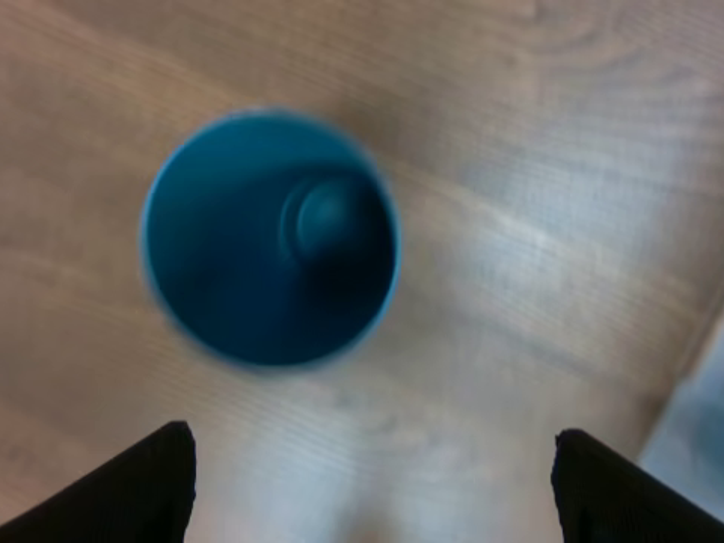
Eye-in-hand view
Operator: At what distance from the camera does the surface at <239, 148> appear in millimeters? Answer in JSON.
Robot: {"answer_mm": 198}
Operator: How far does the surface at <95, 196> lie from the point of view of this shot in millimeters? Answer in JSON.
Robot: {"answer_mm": 351}
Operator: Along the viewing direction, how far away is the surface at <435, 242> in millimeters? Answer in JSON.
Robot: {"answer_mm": 323}
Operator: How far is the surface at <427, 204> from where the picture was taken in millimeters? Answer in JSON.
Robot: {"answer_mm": 321}
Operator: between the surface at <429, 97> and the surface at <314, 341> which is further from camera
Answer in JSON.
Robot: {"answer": "surface at <429, 97>"}
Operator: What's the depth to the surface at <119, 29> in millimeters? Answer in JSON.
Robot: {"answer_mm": 333}
